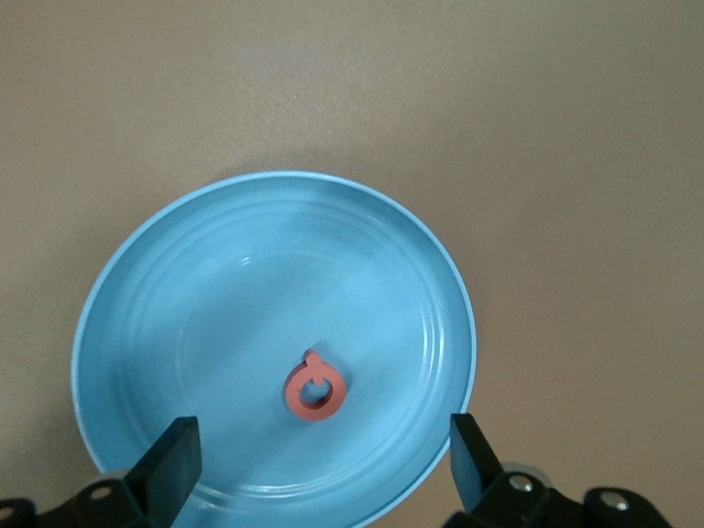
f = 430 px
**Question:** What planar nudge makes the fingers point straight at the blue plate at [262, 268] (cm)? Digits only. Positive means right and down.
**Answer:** [-4, -5]

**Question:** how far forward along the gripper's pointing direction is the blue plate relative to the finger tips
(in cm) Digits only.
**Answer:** 6

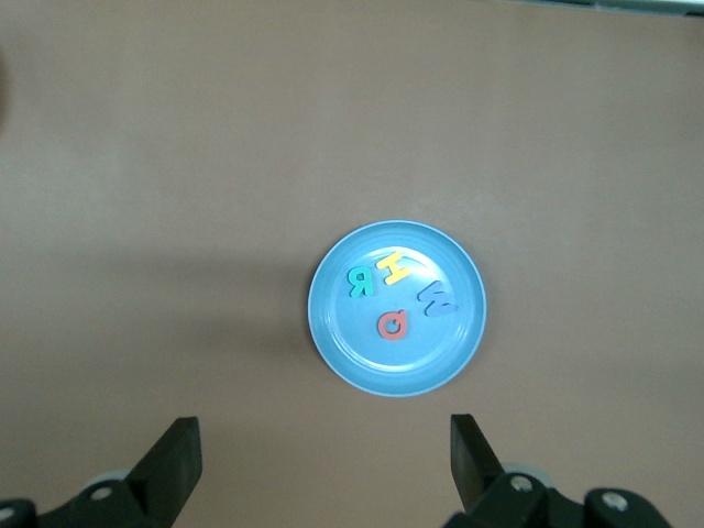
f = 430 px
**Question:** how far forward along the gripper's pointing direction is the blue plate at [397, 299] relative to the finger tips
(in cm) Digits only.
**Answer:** 33

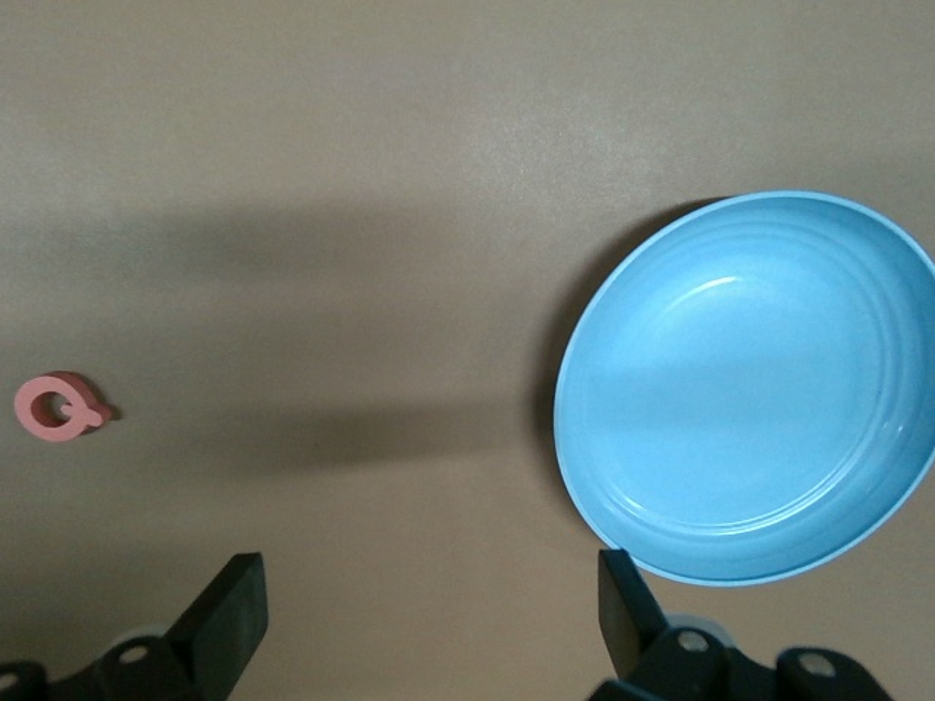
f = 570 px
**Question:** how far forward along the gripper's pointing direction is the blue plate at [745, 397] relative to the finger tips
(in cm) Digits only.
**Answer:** 13

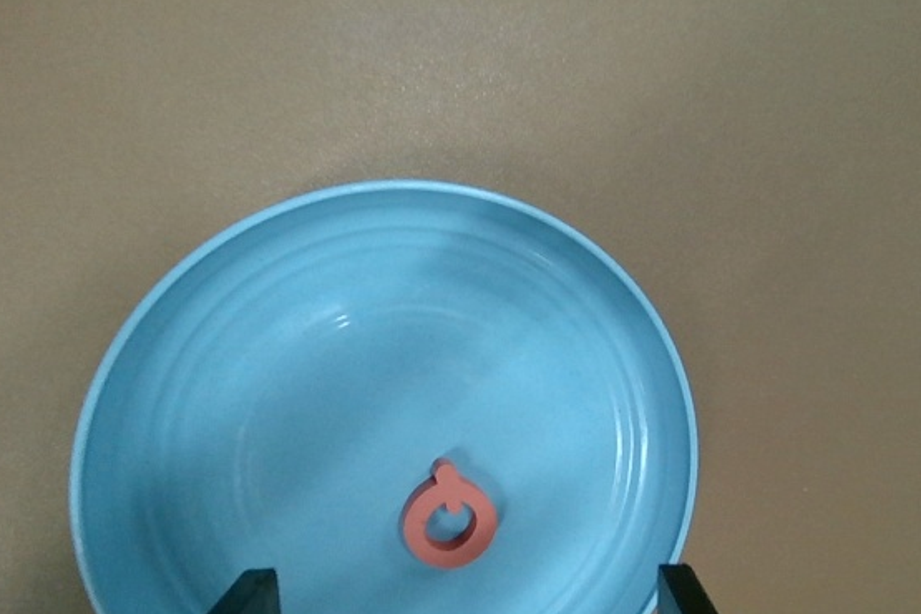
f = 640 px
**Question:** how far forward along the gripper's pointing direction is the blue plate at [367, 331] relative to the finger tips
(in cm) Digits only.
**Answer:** 6

